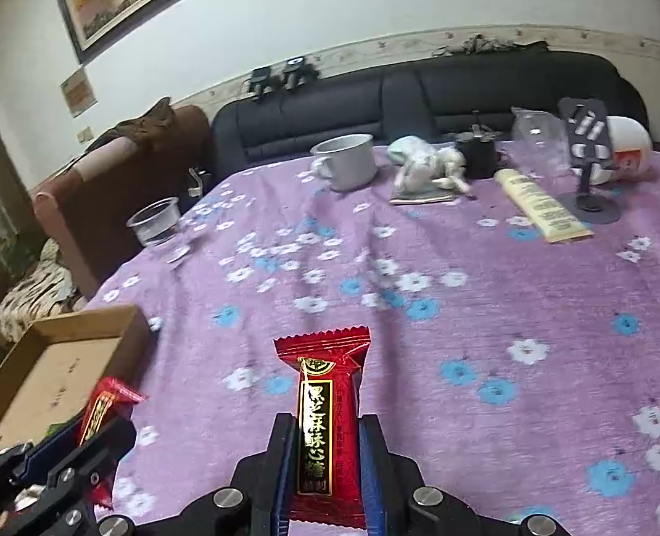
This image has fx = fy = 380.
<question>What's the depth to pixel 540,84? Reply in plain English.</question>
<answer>About 115.1 cm from the camera.</answer>
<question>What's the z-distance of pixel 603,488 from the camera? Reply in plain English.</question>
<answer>13.4 cm or so.</answer>
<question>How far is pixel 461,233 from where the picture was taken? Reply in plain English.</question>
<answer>36.5 cm.</answer>
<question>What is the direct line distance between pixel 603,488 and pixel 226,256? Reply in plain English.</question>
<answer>approx 44.3 cm</answer>
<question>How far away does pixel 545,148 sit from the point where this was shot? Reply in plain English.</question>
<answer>Maybe 42.7 cm.</answer>
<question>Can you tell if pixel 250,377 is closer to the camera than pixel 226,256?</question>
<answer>Yes.</answer>
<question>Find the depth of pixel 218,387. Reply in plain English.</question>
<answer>27.3 cm.</answer>
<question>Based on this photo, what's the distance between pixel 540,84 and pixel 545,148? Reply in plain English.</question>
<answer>Just about 104.0 cm.</answer>
